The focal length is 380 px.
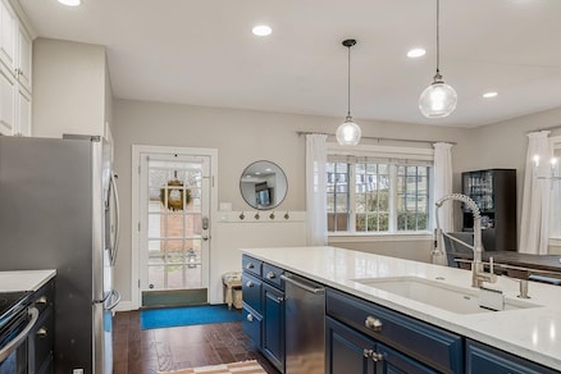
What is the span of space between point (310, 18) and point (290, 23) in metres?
0.16

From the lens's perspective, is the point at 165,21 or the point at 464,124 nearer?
the point at 165,21

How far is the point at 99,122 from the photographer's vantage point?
3.18 meters

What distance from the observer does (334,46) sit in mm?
3454

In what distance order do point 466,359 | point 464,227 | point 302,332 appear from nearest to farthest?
1. point 466,359
2. point 302,332
3. point 464,227

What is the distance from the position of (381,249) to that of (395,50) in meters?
3.42

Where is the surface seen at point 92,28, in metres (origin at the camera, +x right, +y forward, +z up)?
(-1.47, 3.00, 1.23)

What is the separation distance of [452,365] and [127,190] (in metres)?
4.23

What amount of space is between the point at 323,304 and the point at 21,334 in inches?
55.2

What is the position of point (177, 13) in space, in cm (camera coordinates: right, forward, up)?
(-76, 284, 125)

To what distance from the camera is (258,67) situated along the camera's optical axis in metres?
3.90

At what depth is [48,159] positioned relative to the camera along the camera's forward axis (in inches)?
89.3

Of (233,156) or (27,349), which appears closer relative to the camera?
(27,349)

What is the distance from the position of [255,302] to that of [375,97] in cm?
315

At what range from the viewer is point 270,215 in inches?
213

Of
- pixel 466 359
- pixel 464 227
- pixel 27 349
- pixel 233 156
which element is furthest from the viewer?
pixel 464 227

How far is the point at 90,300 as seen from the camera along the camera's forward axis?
226 cm

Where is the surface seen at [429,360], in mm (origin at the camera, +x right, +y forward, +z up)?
(518, 1345, -609)

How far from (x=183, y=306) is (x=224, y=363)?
1.97 m

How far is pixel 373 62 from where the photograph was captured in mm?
3839

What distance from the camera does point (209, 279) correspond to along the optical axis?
4.99 meters

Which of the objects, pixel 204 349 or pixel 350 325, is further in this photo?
pixel 204 349

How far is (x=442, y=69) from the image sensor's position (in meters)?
4.08
